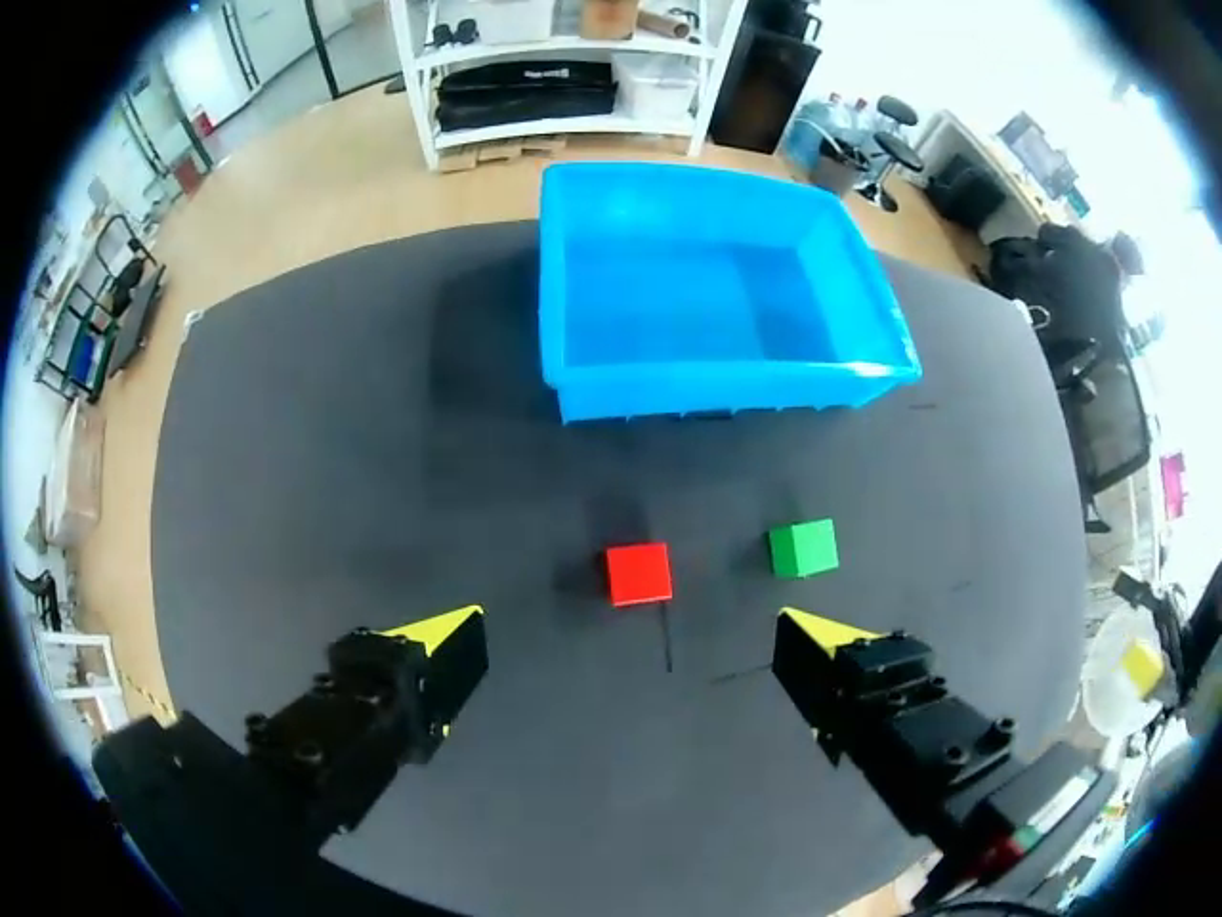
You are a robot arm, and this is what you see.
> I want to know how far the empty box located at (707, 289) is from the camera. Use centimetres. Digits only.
27.3
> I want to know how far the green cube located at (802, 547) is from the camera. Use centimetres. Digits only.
20.8
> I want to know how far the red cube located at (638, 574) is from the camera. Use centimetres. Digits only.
19.5
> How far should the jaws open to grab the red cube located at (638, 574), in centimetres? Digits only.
3.4
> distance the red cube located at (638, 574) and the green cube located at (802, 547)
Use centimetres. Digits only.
9.4
